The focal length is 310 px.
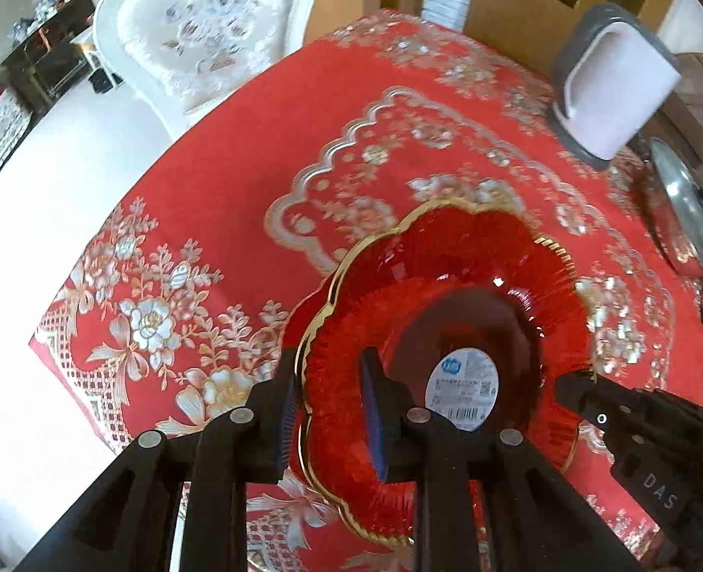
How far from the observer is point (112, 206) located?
1128mm

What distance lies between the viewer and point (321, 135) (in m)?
0.315

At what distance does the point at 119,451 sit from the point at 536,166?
56.9cm

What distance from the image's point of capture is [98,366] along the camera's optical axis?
0.221 m

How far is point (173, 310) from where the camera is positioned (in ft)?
0.806

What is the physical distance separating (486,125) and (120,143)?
1.843 meters

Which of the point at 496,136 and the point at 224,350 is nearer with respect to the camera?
the point at 224,350

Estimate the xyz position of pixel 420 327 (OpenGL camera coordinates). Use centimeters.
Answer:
(3.3, -2.0, -14.5)

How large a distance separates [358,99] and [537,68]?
779mm

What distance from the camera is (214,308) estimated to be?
0.820 ft

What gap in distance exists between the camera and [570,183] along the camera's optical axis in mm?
326

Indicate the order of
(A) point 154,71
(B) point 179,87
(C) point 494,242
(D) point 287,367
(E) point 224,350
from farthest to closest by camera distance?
(B) point 179,87
(A) point 154,71
(E) point 224,350
(C) point 494,242
(D) point 287,367

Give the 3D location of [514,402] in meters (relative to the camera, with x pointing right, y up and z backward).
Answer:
(0.092, -0.065, -0.147)

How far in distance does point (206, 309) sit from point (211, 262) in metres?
0.045

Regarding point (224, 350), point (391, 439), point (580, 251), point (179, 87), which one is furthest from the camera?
point (179, 87)

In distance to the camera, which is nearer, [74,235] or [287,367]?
[287,367]

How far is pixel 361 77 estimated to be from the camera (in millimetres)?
356

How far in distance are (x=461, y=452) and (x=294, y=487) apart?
0.670ft

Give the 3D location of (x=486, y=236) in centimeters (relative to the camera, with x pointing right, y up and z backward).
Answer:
(6.9, 2.4, -14.5)

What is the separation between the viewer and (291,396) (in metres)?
0.097

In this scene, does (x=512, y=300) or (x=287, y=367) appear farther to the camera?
(x=512, y=300)

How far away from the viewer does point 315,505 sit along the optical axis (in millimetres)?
206

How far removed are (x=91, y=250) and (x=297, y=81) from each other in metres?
0.339
